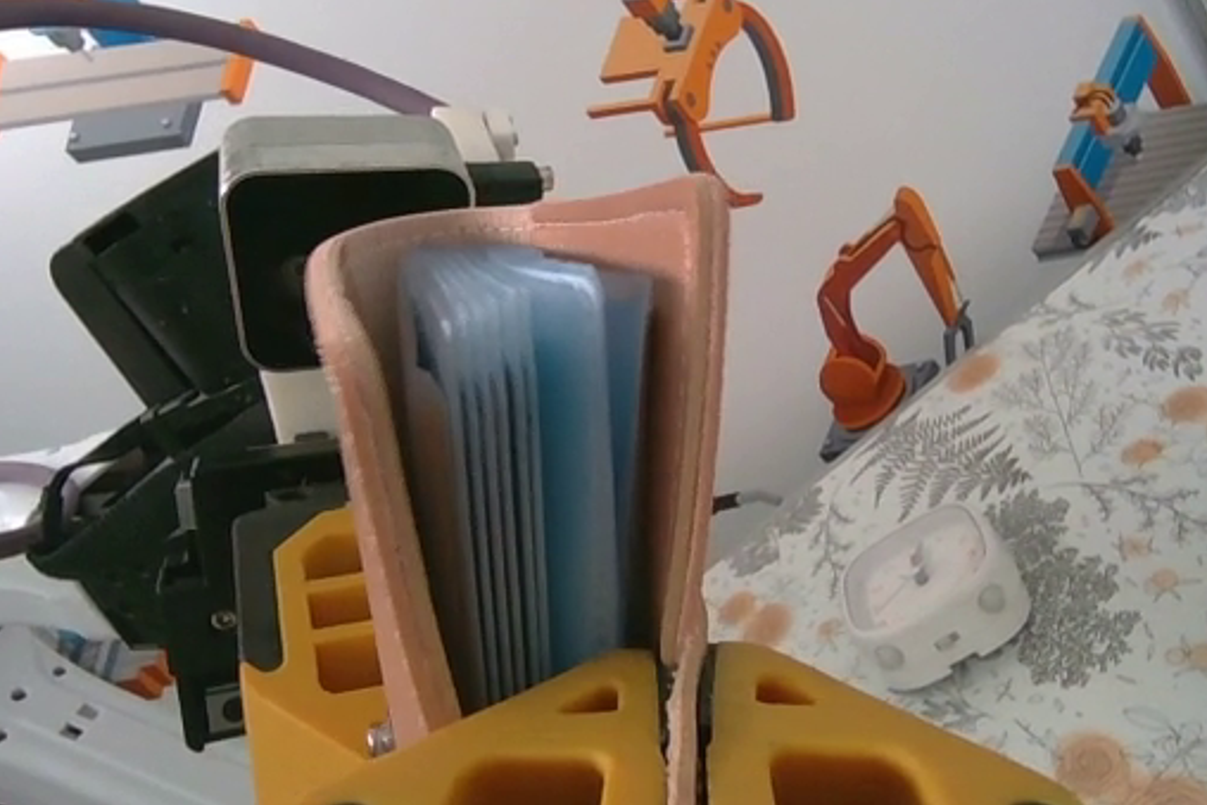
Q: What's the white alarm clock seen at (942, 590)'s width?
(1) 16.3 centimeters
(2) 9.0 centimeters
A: 2
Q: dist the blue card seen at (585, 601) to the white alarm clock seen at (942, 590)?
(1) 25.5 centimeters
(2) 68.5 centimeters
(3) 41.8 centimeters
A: 3
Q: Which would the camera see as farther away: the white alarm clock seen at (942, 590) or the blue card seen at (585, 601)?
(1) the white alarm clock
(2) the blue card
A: 1
